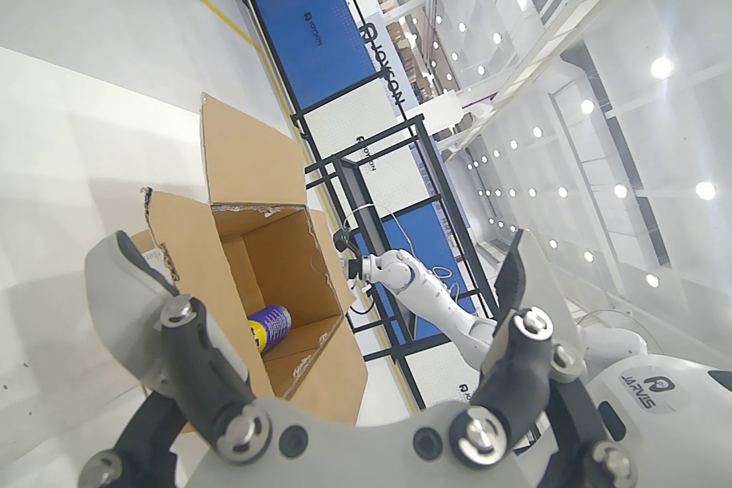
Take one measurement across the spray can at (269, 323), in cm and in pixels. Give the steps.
Physical size ≈ 6.1 cm
Edges: (262, 309), (278, 341)
Size in the image = √((278 - 262)² + (341 - 309)²) = 36 px
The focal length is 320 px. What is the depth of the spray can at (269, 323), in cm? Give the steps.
Depth = focal length × physical size / size in the image = 320 × 6.1 / 36 = 54.2 cm
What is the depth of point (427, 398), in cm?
335.2
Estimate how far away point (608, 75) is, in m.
4.246
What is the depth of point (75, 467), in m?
0.255
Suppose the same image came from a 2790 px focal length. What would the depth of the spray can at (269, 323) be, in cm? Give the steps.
Depth = focal length × physical size / size in the image = 2790 × 6.1 / 36 = 472.8 cm
